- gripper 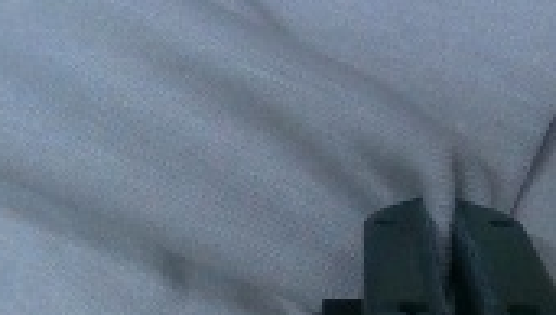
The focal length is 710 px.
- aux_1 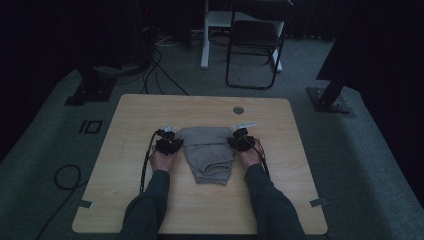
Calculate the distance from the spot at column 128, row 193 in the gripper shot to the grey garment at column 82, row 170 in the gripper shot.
9 mm
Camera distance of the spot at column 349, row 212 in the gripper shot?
99 mm
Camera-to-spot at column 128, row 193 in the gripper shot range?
106 mm
